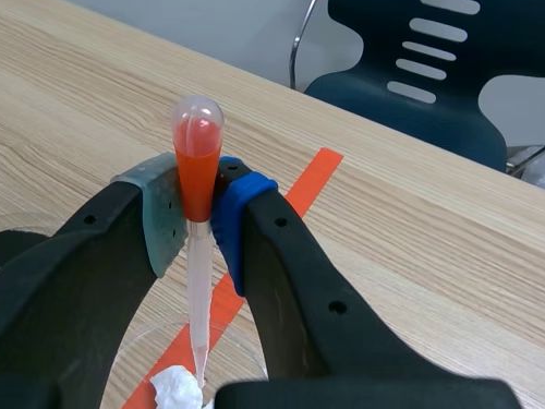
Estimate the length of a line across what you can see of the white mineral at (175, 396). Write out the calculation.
Real span: about 2.2 cm
Opposite edges: (155, 401), (201, 391)
Span in the image = sqrt((201 - 155)^2 + (401 - 391)^2) = 47 px
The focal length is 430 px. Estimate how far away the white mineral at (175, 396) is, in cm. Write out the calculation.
Distance from the camera = focal length * real span / span in the image = 430 * 2.2 / 47 = 20.1 cm
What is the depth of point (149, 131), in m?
0.356
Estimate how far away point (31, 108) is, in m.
0.365
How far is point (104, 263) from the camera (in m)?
0.081
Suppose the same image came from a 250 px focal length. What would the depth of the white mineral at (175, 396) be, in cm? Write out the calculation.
Distance from the camera = focal length * real span / span in the image = 250 * 2.2 / 47 = 11.7 cm
